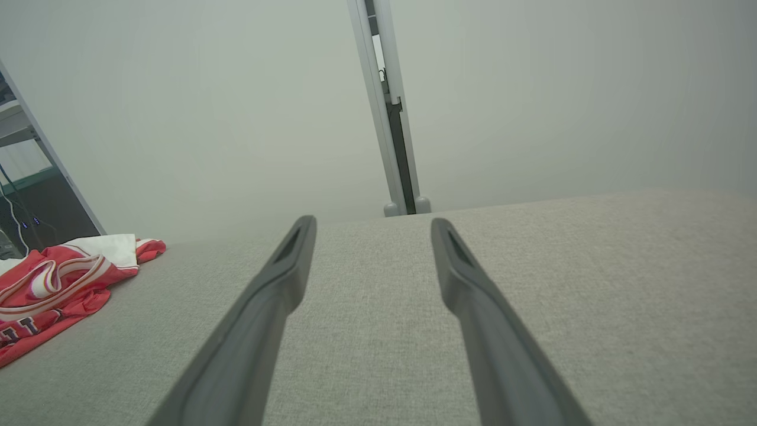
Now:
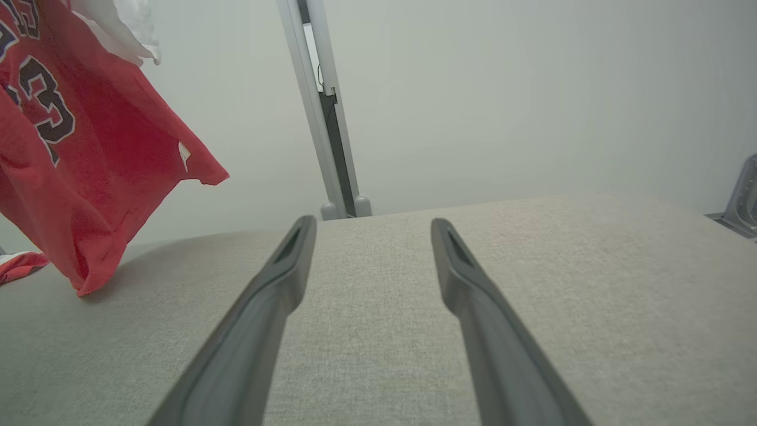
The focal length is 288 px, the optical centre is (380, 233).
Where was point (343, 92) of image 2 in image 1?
[408, 100]
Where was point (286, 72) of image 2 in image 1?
[357, 84]
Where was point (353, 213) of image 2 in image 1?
[413, 212]
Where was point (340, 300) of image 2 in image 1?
[429, 277]
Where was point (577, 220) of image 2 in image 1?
[647, 212]
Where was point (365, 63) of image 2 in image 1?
[429, 72]
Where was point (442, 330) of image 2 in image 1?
[524, 300]
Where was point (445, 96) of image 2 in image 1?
[506, 98]
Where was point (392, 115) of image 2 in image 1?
[453, 118]
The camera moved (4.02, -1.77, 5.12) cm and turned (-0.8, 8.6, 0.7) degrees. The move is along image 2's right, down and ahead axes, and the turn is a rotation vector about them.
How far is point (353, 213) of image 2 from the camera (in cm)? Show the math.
Same point in image 1: (413, 212)
Lens distortion: small
Without the rotation = (413, 212) rotated by (0.8, -8.6, -0.7) degrees = (369, 208)
Disparity in x = 369 - 353 = 16 px
Pixels from centre = 369 - 380 = -11 px
Depth = (focal length × move right - pixels from centre × move ahead) / disparity = (288 × 4.02 - (-11) × 5.12) / 16 = (1157.76 - (-56.32)) / 16 = 1214.08 / 16 = 75.9 cm
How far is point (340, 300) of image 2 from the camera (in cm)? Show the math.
Same point in image 1: (429, 277)
Lens distortion: small
Without the rotation = (429, 277) rotated by (0.8, -8.6, -0.7) degrees = (386, 272)
Disparity in x = 386 - 340 = 46 px
Pixels from centre = 386 - 380 = 6 px
Depth = (focal length × move right - pixels from centre × move ahead) / disparity = (288 × 4.02 - 6 × 5.12) / 46 = (1157.76 - 30.72) / 46 = 1127.04 / 46 = 24.5 cm
